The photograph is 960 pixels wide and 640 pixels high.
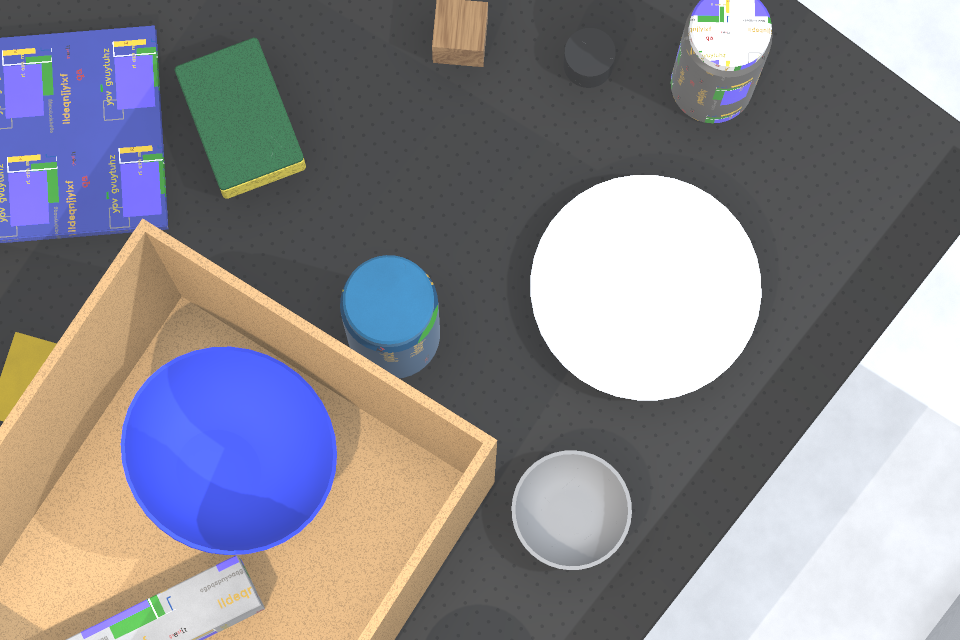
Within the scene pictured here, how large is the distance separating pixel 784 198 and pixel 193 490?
0.531 metres

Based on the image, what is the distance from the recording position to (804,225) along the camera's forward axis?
1913mm

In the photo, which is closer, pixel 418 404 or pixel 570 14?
pixel 418 404

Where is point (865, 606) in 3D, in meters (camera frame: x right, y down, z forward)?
(0.432, 0.321, 2.639)

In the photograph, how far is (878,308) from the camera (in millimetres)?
1899

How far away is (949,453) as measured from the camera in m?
2.674

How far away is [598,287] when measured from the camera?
189.7 cm

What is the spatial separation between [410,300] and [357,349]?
7.8cm

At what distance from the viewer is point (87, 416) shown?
1835 mm

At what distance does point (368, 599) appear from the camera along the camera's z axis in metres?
1.847

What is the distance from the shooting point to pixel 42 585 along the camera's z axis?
184.8cm

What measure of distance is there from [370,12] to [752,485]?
1.638ft

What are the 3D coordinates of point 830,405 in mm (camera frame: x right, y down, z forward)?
(400, 97, 2685)

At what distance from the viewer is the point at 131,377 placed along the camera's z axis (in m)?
1.882

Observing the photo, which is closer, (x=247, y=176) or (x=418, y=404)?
(x=418, y=404)

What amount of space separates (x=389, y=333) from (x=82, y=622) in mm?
344
